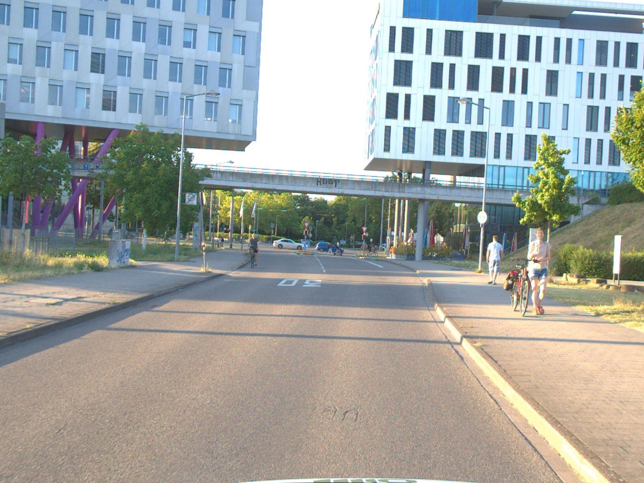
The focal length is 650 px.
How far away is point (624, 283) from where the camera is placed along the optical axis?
93.8 feet

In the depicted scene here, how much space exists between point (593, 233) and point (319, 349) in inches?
1813

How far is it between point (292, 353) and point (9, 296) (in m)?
8.40

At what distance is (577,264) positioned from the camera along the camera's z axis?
33548 mm

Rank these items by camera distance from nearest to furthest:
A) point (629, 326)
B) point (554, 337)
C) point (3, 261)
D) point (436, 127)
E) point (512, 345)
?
point (512, 345) → point (554, 337) → point (629, 326) → point (3, 261) → point (436, 127)

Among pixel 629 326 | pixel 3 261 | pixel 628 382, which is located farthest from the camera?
pixel 3 261

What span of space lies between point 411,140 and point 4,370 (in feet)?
216

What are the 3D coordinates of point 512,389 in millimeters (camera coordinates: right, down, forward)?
(1990, 1469, 6768)

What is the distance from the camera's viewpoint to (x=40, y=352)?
8.60m

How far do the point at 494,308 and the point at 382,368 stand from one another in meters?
7.70

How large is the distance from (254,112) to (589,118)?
3733cm

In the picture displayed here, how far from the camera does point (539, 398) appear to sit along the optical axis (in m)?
6.33

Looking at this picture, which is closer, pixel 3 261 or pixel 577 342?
pixel 577 342

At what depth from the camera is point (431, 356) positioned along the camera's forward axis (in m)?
9.16

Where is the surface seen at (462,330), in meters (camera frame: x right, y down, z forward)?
(2.42, 1.46, 11.16)

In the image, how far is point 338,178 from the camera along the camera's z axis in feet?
205

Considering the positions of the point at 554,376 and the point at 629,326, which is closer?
the point at 554,376

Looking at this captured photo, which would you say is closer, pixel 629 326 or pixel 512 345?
pixel 512 345

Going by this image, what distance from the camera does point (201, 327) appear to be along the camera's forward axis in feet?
38.5

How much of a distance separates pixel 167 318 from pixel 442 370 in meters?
6.66

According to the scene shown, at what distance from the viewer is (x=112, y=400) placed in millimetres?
6351

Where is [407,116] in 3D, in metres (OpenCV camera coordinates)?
(9.33, -12.99, 70.96)

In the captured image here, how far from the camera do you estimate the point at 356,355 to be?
358 inches
